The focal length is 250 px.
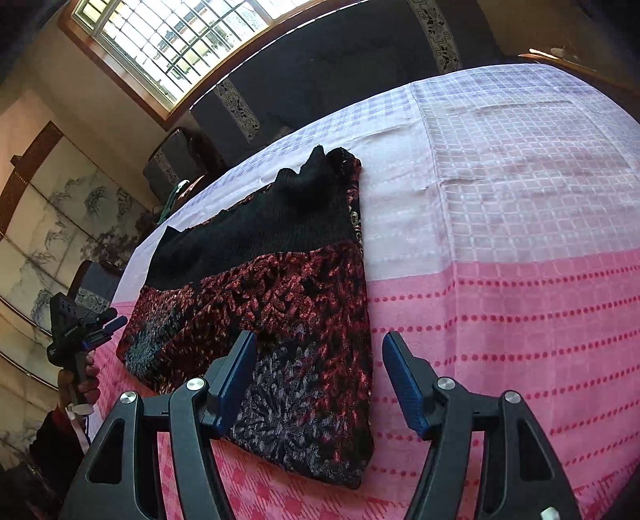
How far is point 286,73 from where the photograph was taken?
83.0cm

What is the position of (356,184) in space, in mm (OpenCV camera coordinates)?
(34, -80, 212)

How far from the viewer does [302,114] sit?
0.984m

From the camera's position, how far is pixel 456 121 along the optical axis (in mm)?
194

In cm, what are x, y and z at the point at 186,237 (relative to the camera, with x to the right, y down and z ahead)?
(-19.2, -5.1, 32.0)

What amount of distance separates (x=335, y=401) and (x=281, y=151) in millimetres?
373

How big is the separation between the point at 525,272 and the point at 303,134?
375 millimetres

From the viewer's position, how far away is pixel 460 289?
4.78 inches

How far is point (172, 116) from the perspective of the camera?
118.0cm

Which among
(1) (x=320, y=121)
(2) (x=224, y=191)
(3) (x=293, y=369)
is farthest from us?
(2) (x=224, y=191)

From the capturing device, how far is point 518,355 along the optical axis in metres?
0.087

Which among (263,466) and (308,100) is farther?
(308,100)

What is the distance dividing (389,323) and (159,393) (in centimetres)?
26.0

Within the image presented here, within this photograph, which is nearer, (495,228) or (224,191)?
(495,228)

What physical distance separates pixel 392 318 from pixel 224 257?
0.574 feet

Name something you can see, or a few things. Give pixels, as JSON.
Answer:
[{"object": "bright window", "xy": [180, 40]}, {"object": "painted folding screen", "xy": [60, 208]}]

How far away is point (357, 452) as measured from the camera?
90 millimetres

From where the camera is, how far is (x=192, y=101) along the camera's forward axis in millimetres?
1104
